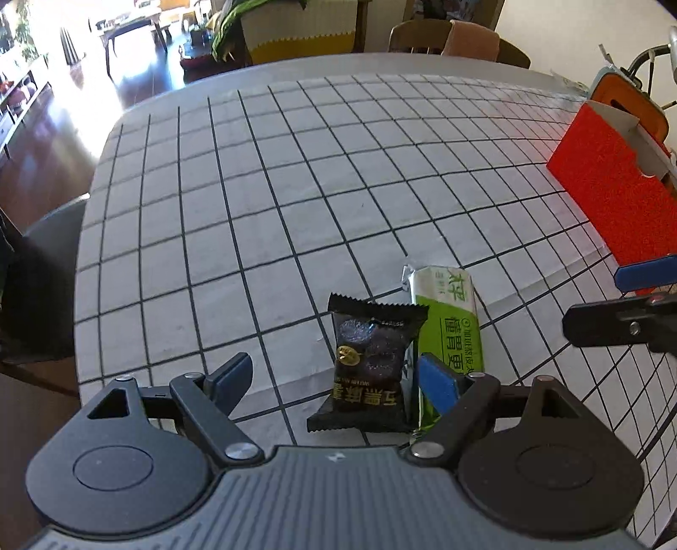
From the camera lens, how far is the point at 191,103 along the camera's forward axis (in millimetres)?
311

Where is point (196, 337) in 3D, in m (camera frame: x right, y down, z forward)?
(-0.087, 0.035, 0.185)

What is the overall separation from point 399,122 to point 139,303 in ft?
1.009

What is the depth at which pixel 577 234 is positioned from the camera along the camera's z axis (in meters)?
0.264

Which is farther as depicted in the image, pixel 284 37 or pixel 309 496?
pixel 284 37

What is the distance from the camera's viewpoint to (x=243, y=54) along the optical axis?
4.589ft

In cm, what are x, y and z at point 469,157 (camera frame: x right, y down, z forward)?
(14.3, -13.3, 29.8)

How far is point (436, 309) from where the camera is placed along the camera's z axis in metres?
0.186

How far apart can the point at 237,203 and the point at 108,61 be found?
3090mm

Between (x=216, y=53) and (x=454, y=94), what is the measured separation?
1670mm

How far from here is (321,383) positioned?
0.588ft

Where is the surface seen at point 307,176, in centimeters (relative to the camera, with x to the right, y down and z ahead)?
(-2.4, -9.0, 25.8)

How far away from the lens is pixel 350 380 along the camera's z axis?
15.4cm

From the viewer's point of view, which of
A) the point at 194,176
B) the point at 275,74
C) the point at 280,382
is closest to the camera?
the point at 280,382

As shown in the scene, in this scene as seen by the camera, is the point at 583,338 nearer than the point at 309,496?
No

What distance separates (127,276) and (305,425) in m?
0.166

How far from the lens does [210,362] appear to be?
17.8cm

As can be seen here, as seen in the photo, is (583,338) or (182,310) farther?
(182,310)

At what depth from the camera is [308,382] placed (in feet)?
0.588

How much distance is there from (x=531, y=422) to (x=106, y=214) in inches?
12.44

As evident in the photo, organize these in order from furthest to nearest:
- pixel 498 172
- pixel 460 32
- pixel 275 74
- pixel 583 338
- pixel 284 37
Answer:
pixel 284 37, pixel 460 32, pixel 275 74, pixel 498 172, pixel 583 338

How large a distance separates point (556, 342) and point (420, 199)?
165 mm

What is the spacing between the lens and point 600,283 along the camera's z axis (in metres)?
0.237
